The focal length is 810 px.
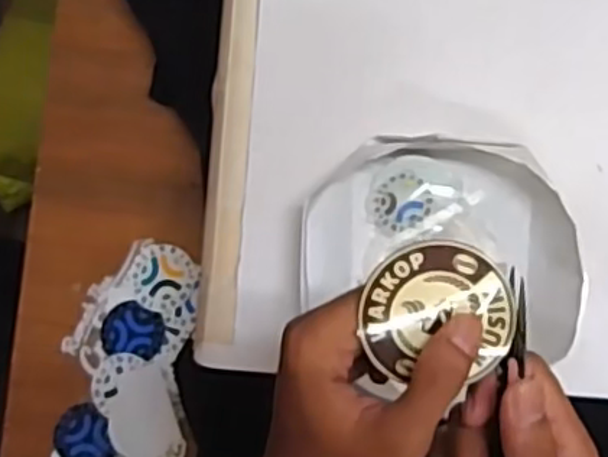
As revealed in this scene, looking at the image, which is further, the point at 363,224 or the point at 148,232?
the point at 148,232

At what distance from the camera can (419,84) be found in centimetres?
57.6

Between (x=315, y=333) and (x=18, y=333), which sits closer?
(x=315, y=333)

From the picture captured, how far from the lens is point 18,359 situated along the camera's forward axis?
0.74 metres

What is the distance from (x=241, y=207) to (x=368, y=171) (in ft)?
0.31

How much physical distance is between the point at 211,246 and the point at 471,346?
0.930 ft

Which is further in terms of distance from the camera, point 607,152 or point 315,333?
point 607,152

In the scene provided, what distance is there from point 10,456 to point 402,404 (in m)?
0.50

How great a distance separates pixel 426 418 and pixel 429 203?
0.806 feet

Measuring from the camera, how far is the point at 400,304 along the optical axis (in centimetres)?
34.9

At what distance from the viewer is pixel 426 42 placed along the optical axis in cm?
57.9

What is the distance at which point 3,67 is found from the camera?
1.48 m

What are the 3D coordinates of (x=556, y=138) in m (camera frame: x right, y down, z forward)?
(0.176, -0.063, 0.561)

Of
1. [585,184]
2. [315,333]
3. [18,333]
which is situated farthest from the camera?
[18,333]

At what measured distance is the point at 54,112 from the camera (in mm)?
751

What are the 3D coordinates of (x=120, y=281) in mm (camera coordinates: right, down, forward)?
(-166, 48, 745)

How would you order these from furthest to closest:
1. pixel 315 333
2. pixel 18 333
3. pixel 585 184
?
pixel 18 333
pixel 585 184
pixel 315 333

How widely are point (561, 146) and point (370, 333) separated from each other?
276 millimetres

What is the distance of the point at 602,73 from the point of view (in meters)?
0.57

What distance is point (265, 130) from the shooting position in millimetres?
582

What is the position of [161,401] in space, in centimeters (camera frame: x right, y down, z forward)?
(-12.6, 15.2, 72.4)

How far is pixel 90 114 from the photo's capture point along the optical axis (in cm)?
74.8

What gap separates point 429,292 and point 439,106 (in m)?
0.26
